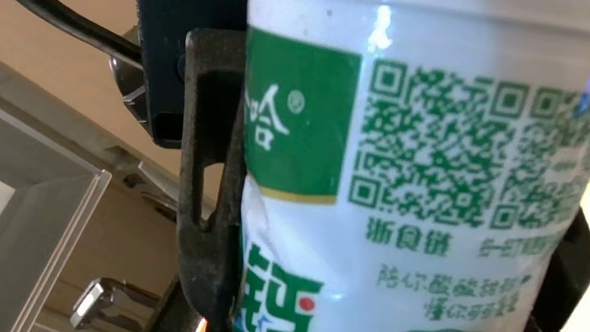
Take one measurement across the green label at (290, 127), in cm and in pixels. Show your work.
True size ~ 1.7 cm
Opposite edges: (278, 197), (305, 43)
Size in pixels = sqrt((305 - 278)**2 + (197 - 43)**2) = 156 px
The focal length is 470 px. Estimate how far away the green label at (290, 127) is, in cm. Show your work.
Distance from the camera = focal length * true size / size in pixels = 470 * 1.7 / 156 = 5.1 cm
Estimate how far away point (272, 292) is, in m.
0.062
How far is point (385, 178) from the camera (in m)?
0.052
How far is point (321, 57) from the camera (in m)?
0.050
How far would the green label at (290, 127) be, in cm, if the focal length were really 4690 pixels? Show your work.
Distance from the camera = focal length * true size / size in pixels = 4690 * 1.7 / 156 = 51.1 cm
